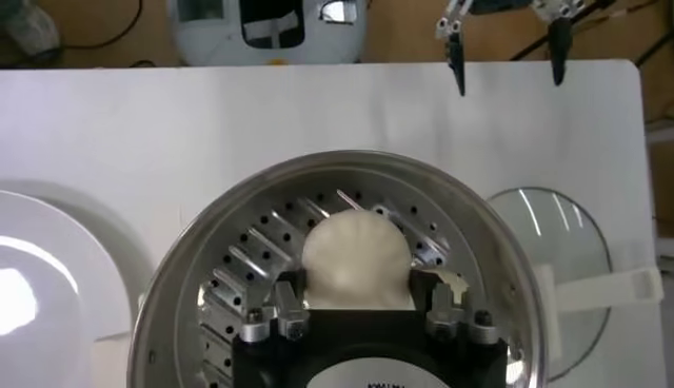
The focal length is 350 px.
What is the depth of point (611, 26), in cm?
142.4
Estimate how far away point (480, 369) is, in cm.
13.1
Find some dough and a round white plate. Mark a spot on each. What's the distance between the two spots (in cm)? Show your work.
Dough: at (356, 256), depth ≈ 22.7 cm
Round white plate: at (64, 298), depth ≈ 39.4 cm
Offset across the image ≈ 33.8 cm
Depth offset = 39.4 - 22.7 = 16.7 cm
Straight-line distance = sqrt(offset across the image^2 + depth offset^2) = sqrt(33.8^2 + 16.7^2) = 37.7 cm
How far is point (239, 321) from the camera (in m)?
0.30
